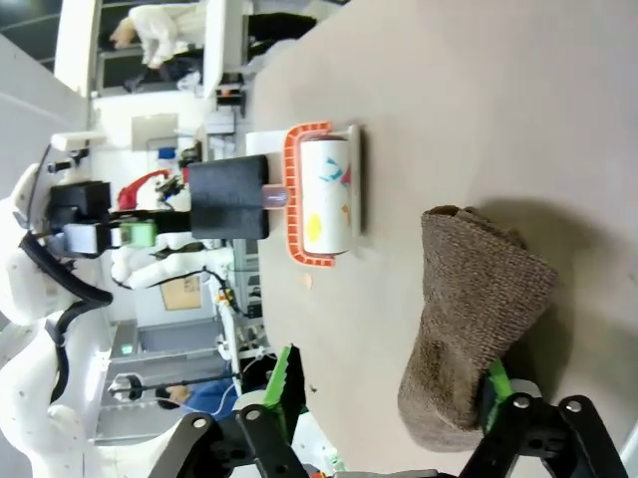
The spot at <130, 70> is at a depth of 4.61m.
Along the optical axis, the spot at <87, 369> is offset behind the cloth at <478, 309> by 3.72m.
Seen from the camera, the spot at <327, 150> lies at a depth of 0.29m.
The spot at <392, 192> lies at roughly 0.29m from the camera.
In this image, the depth of the spot at <422, 119> is roughly 0.24m.
Ranking the spot at <462, 178> and the spot at <583, 295> by depth, the farther comes out as the spot at <462, 178>.
Measured in 3D, the distance from the spot at <392, 192> to the cloth at <478, 309> is 0.17m.
